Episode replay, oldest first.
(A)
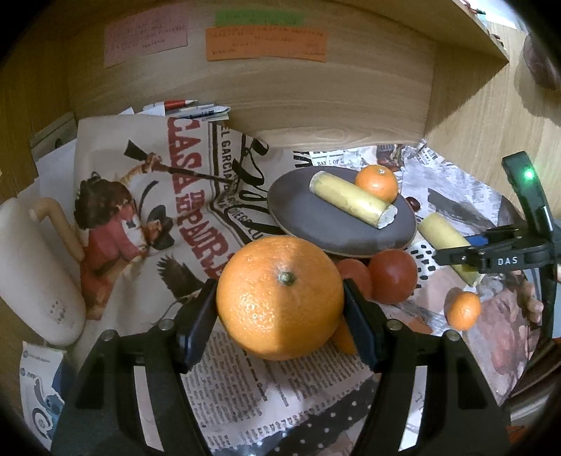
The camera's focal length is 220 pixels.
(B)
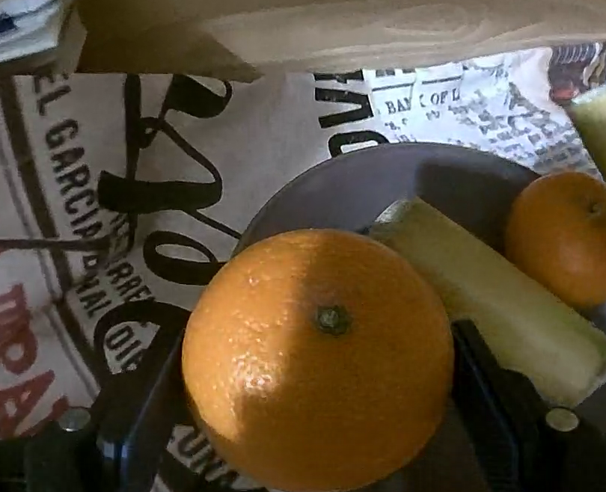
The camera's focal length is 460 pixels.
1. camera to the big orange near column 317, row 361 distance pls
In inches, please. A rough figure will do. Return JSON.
{"estimate_in": 3}
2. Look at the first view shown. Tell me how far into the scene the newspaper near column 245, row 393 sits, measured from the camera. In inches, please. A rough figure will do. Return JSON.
{"estimate_in": 4}
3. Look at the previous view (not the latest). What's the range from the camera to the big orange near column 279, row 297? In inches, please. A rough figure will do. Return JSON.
{"estimate_in": 3}
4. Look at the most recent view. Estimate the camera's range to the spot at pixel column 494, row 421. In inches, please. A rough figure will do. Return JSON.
{"estimate_in": 3}
